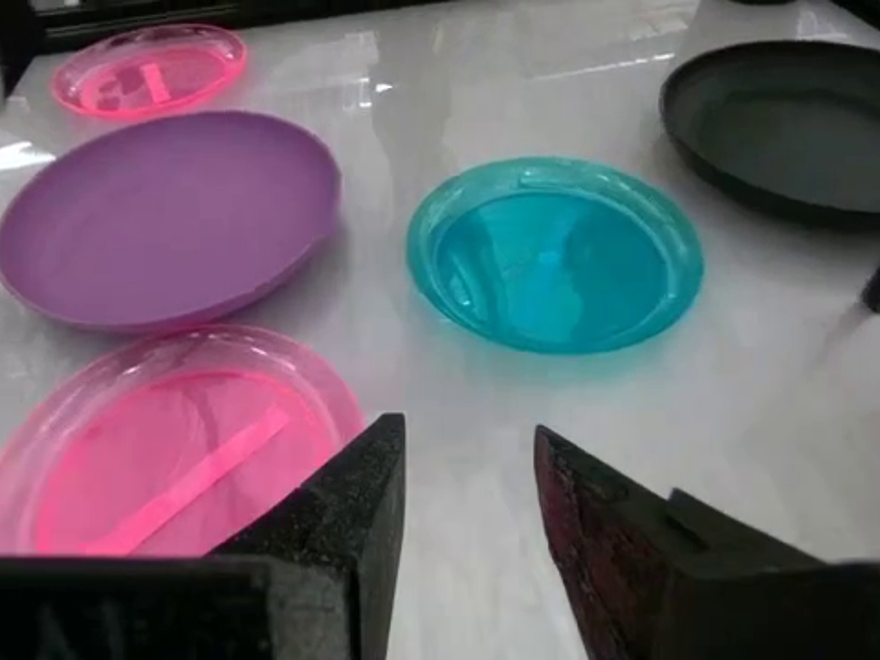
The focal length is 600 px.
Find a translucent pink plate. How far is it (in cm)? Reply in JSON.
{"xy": [154, 70], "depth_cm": 50.3}
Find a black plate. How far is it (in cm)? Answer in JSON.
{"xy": [814, 125], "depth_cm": 38.8}
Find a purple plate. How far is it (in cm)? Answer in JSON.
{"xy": [167, 222], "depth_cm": 36.4}
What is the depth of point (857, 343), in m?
0.279
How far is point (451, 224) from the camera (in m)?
0.345
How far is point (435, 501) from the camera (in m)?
0.242
